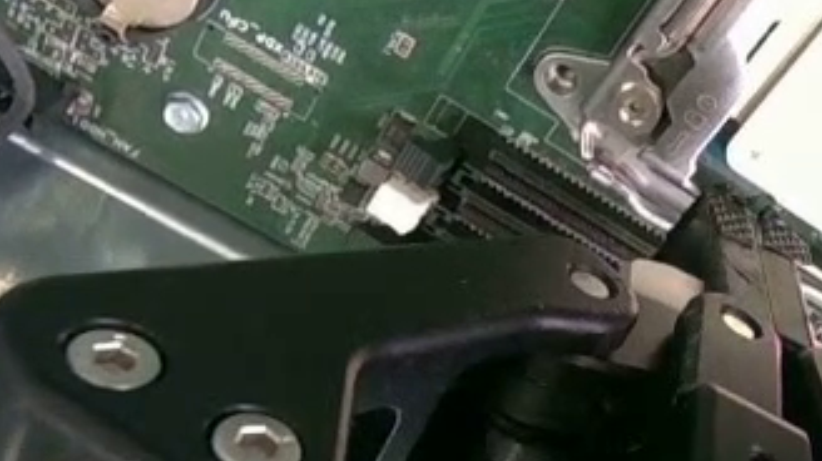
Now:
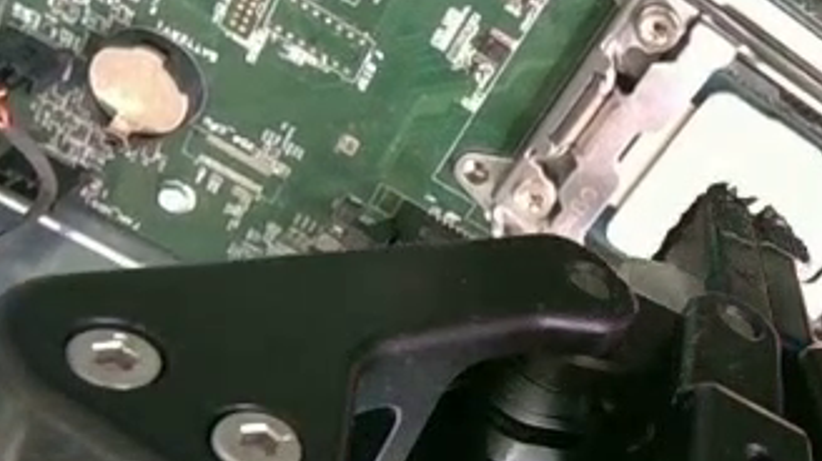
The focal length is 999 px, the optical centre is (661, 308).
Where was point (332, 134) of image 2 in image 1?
[381, 29]
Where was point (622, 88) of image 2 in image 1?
out of view
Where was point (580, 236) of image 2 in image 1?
[688, 162]
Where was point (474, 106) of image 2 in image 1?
out of view
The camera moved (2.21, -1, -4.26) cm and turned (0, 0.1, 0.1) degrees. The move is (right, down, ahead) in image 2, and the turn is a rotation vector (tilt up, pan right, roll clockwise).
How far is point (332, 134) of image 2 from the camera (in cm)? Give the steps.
In image 1: (381, 29)
Lens distortion: small
Without the rotation = (381, 29) rotated by (0, -0.1, -0.1) degrees = (379, 29)
Shift in y = 29 − 134 = -105 px
Pixels from centre = 29 − 308 = -279 px
Depth = (focal length × move down − pixels from centre × move ahead) ÷ shift = (999 × (-1) − (-279) × (-4.26)) ÷ (-105) = (-999 − 1188.54) ÷ (-105) = -2187.54 ÷ (-105) = 20.8 cm
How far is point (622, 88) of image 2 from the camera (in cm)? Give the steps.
In image 1: out of view, so can't triangulate
Depth ≈ 19.6 cm
